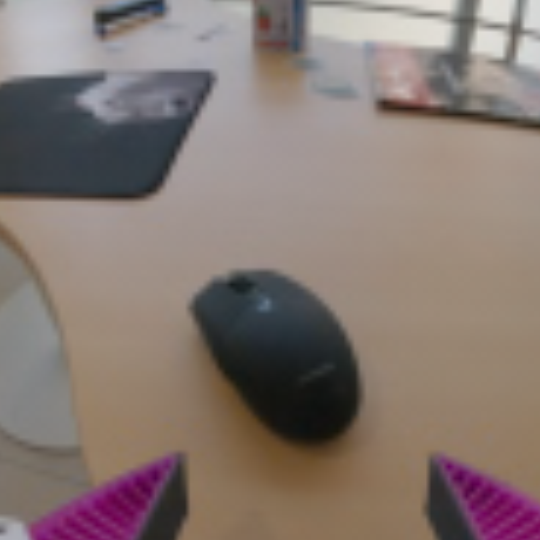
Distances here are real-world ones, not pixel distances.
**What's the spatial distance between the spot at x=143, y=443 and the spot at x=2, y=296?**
133.7 cm.

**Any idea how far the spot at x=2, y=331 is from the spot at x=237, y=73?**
105.5 cm.

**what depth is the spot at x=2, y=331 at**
125.4 cm.

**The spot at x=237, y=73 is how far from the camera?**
55.5 cm.

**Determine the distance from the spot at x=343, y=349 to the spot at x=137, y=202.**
21.1 cm.

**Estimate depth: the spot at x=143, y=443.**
23.3 cm.

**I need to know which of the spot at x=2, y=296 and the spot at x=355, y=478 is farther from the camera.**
The spot at x=2, y=296.

